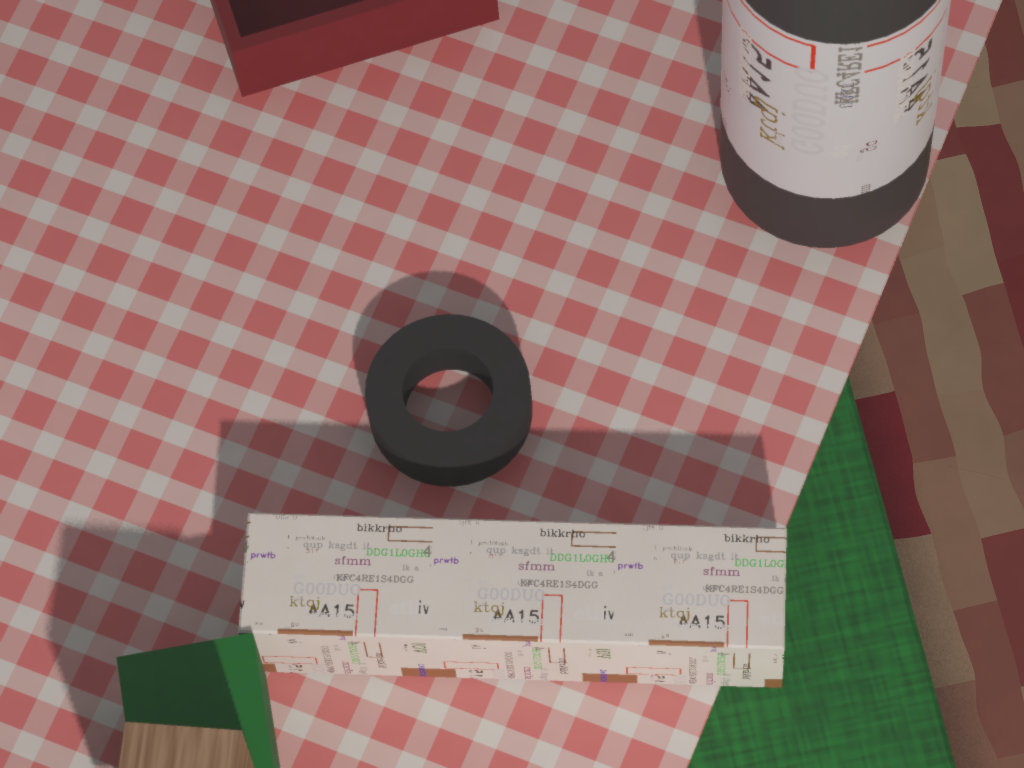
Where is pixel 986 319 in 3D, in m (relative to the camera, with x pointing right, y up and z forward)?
(0.291, 0.039, 2.273)

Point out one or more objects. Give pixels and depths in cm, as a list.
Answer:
- box [516, 599]: 124.2 cm

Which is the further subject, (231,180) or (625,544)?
(231,180)

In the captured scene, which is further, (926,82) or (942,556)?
(942,556)

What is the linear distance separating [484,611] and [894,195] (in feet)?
0.707

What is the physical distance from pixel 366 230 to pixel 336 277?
21mm

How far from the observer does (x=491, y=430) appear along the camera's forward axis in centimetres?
129.1

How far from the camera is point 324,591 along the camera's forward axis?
1.247 metres

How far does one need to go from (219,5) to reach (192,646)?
250 millimetres

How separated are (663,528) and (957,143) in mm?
1114

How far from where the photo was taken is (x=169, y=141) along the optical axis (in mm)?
1364

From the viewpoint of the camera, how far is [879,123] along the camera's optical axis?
4.112 ft

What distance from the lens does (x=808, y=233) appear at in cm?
132.6

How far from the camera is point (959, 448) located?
88.16 inches

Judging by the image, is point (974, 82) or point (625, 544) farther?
point (974, 82)

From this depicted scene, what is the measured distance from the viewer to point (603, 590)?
4.076 ft

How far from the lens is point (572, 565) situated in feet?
4.090

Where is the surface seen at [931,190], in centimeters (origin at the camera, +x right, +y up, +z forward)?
(26.1, 12.0, 231.0)
